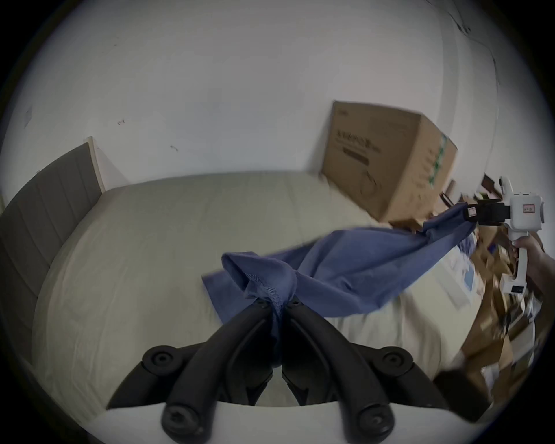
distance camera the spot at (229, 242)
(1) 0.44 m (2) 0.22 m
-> (1) 0.44 m
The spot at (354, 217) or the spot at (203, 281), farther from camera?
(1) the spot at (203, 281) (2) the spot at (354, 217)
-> (2) the spot at (354, 217)
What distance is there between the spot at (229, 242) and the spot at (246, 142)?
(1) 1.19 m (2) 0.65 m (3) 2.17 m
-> (2) 0.65 m
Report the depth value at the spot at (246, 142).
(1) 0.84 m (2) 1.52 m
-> (1) 0.84 m
